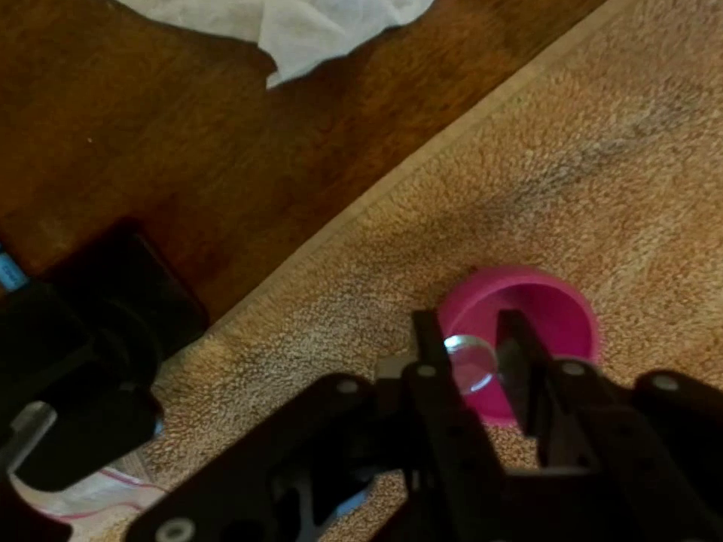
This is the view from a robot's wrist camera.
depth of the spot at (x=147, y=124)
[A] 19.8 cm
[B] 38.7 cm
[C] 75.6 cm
A
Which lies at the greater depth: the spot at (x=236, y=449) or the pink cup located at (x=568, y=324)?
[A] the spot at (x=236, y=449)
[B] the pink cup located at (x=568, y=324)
B
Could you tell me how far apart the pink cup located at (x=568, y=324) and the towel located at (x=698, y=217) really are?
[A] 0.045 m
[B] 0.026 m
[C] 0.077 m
C
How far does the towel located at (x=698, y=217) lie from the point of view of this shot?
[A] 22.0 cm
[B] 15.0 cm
A
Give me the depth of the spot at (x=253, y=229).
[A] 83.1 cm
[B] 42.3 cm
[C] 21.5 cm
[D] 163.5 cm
C
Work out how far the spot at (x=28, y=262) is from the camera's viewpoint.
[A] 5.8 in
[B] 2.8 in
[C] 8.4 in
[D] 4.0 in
C
